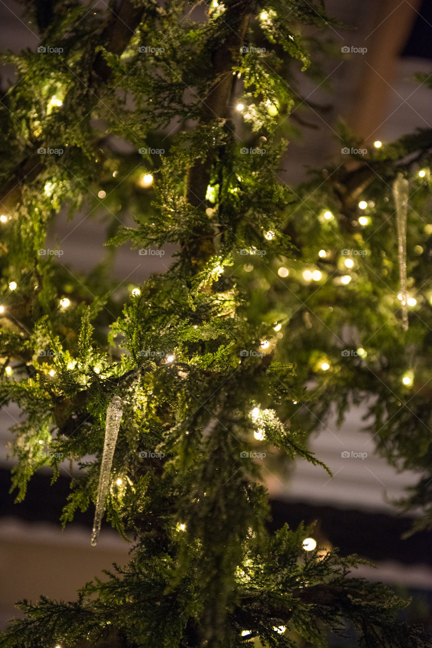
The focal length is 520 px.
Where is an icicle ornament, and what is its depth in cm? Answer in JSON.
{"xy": [402, 238], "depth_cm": 44.0}
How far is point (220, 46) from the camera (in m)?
0.343
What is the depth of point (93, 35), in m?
0.389
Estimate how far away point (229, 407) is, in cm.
28.4
